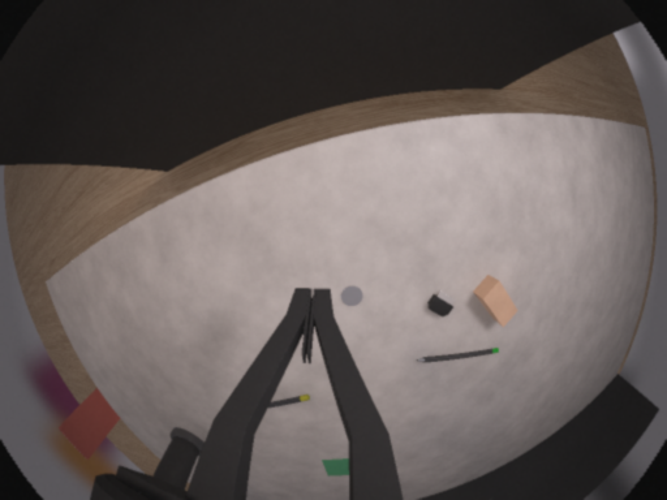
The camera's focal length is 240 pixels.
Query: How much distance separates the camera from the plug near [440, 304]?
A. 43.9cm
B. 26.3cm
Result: B. 26.3cm
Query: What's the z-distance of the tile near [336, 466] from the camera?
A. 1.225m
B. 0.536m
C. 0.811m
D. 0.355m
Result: D. 0.355m
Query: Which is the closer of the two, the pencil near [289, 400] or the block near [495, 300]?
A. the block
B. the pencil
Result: A. the block
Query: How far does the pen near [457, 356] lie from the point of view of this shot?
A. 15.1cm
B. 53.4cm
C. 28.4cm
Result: C. 28.4cm
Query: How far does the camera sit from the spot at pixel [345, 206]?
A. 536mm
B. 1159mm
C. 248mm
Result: C. 248mm
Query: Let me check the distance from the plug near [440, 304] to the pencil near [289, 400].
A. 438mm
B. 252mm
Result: B. 252mm
